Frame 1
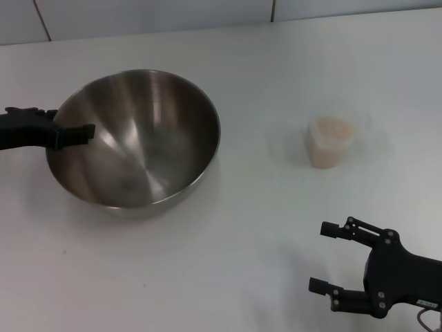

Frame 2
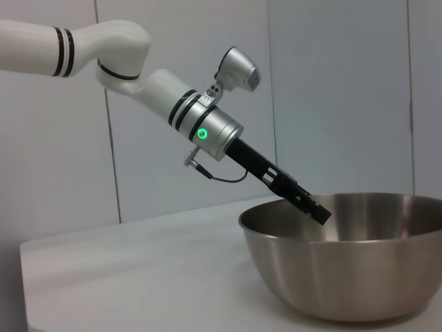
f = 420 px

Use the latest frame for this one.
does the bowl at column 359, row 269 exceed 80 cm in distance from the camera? No.
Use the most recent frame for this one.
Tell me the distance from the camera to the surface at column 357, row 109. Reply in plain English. From where the picture was taken, the surface at column 357, row 109 is about 80.2 cm away.
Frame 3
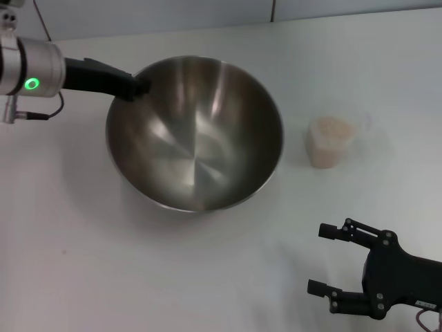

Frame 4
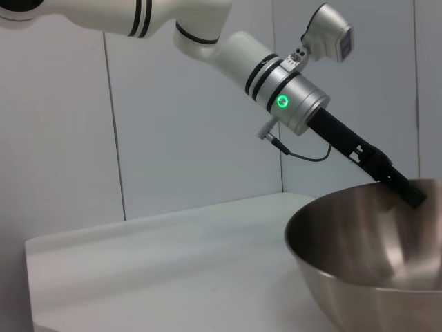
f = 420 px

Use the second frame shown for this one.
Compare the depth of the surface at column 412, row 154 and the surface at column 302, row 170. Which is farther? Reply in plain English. Of the surface at column 412, row 154 and the surface at column 302, row 170, the one with the larger depth is the surface at column 302, row 170.
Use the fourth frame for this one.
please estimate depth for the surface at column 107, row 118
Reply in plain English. From where the picture was taken, the surface at column 107, row 118 is about 82.2 cm away.
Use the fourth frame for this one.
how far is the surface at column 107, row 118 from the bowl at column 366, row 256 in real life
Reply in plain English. The real-world distance between the bowl at column 366, row 256 and the surface at column 107, row 118 is approximately 55.4 cm.
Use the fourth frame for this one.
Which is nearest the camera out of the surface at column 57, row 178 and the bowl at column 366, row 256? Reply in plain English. When the surface at column 57, row 178 and the bowl at column 366, row 256 are compared by distance to the camera, the closer is the bowl at column 366, row 256.
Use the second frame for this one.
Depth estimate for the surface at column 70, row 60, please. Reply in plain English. Measured from the camera, the surface at column 70, row 60 is 47.8 cm away.
